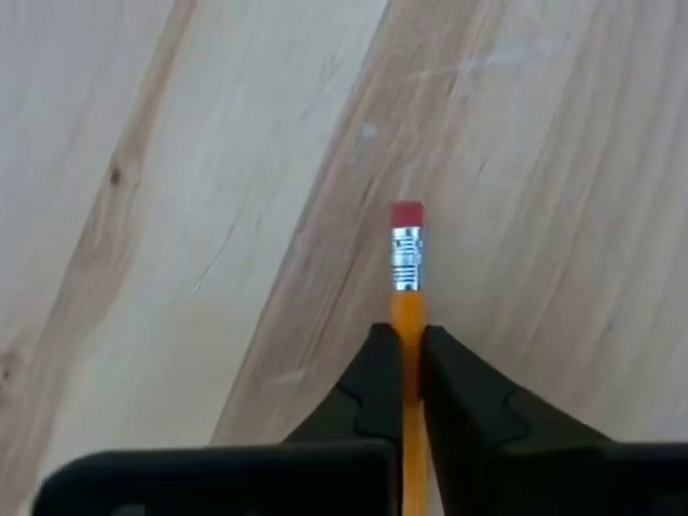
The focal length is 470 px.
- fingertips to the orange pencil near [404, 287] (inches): 1.1
